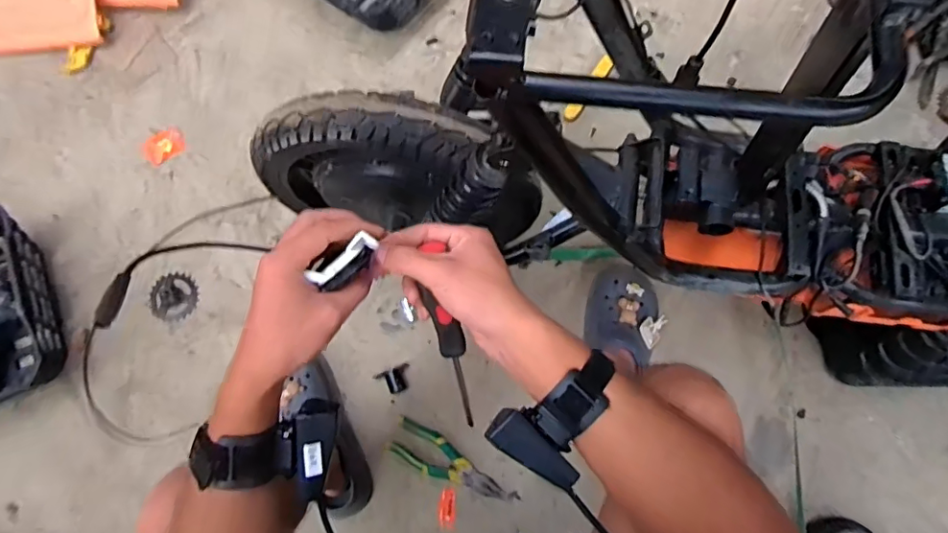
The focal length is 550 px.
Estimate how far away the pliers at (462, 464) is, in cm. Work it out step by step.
Edges: (401, 419), (520, 499)
Real span parallel to the image plane ≈ 22.6 cm
Span in pixels = √((520 - 401)² + (499 - 419)²) = 143 px
Depth = focal length × real span / span in pixels = 550 × 22.6 / 143 = 86.9 cm
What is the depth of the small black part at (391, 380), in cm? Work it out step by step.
Edges: (374, 378), (408, 363)
Real span parallel to the image plane ≈ 6.2 cm
Span in pixels = √((408 - 374)² + (378 - 363)²) = 37 px
Depth = focal length × real span / span in pixels = 550 × 6.2 / 37 = 92.2 cm
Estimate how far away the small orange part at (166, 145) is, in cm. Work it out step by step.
Edges: (144, 156), (182, 135)
Real span parallel to the image plane ≈ 8.1 cm
Span in pixels = √((182 - 144)² + (156 - 135)²) = 43 px
Depth = focal length × real span / span in pixels = 550 × 8.1 / 43 = 103.6 cm
